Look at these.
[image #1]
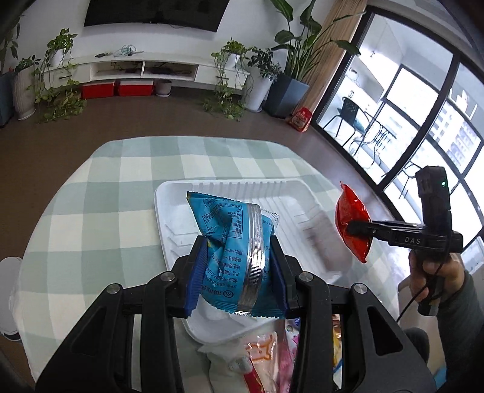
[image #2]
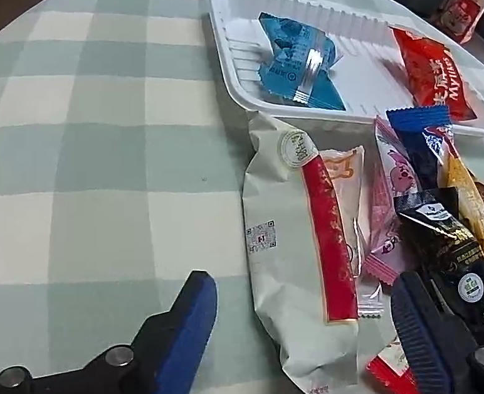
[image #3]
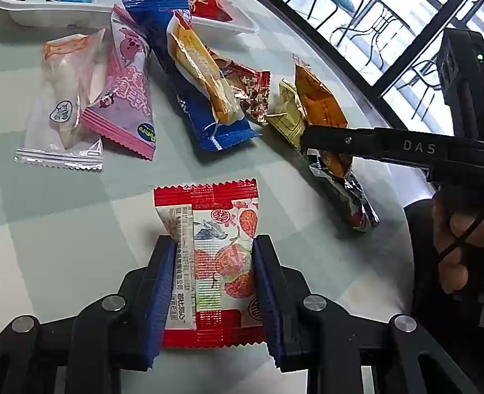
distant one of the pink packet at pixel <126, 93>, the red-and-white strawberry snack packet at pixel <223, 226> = The pink packet
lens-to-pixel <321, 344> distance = 65 mm
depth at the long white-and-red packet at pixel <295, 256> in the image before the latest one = 185 mm
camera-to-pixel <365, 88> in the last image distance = 2100 mm
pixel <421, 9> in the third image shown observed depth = 2559 mm
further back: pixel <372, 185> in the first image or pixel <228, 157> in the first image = Pixel <372, 185> in the first image
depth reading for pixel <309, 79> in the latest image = 239 mm
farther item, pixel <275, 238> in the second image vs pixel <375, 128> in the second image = Pixel <375, 128> in the second image
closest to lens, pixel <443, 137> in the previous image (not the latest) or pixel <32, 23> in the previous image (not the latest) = Pixel <443, 137> in the previous image (not the latest)
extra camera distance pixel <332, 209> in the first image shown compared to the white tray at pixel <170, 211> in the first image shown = 159 mm
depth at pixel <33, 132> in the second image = 226 mm
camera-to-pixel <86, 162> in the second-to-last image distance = 222 mm
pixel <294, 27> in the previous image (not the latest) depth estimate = 295 mm
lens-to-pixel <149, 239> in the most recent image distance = 147 mm
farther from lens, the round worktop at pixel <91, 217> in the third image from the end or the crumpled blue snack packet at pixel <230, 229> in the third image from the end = The round worktop
